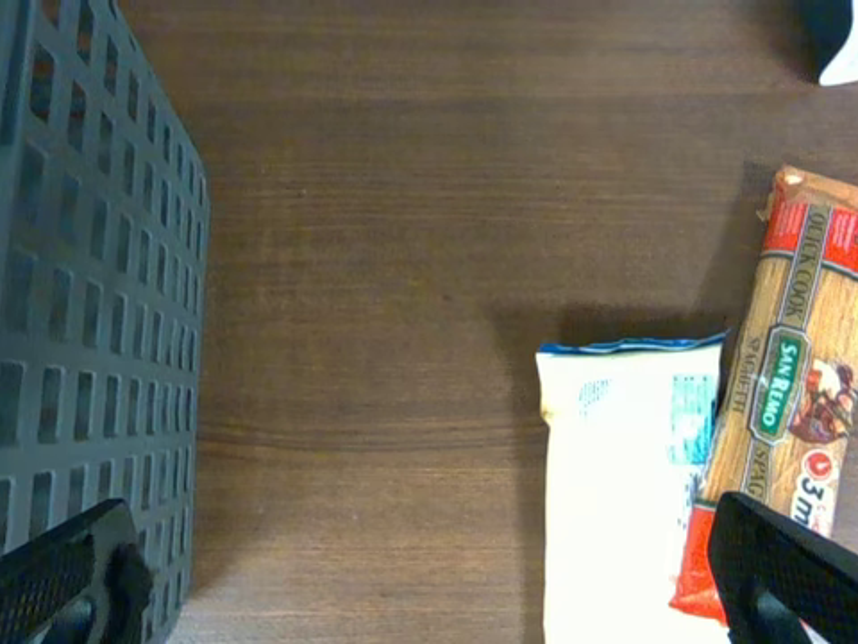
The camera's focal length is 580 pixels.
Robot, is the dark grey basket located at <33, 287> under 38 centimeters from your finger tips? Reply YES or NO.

YES

